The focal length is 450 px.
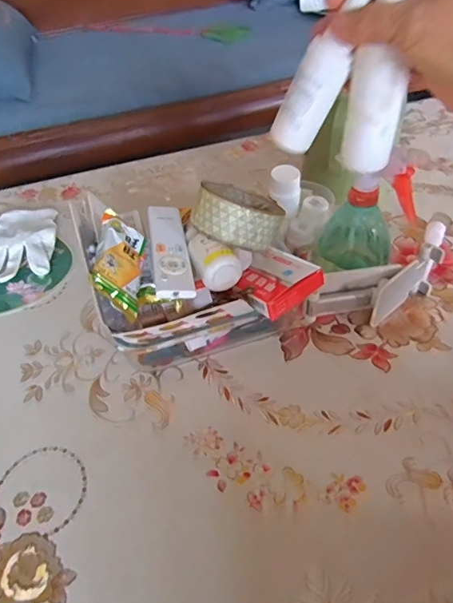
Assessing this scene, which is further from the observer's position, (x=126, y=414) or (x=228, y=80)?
(x=228, y=80)

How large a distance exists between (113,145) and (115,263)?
117.7 centimetres

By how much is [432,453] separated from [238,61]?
48.37 inches

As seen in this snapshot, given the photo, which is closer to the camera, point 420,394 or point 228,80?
point 420,394

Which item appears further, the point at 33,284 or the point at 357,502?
the point at 33,284

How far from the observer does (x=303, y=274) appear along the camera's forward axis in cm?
44.9

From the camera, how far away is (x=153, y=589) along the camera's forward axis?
355 millimetres

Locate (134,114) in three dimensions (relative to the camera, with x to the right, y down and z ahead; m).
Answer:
(-0.281, -0.569, 1.384)

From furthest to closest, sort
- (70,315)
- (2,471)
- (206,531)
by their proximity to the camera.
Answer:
(70,315) > (2,471) > (206,531)

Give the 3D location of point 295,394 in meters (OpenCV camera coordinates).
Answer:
(0.070, 0.095, 0.468)

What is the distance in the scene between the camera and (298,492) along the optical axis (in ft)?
1.319

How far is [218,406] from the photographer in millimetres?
463

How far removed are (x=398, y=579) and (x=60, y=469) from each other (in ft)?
0.996

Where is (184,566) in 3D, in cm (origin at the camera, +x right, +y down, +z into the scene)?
(-3.5, 21.6, 36.6)

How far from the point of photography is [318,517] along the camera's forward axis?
387 millimetres

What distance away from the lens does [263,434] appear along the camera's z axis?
1.443 feet

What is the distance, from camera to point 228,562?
1.201 feet

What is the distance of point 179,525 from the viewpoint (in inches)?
15.20

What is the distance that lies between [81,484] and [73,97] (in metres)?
1.202

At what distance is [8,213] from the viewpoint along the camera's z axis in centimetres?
69.7

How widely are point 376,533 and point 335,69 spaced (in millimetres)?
361

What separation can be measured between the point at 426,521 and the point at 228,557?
166 millimetres

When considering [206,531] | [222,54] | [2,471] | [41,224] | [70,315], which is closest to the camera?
[206,531]
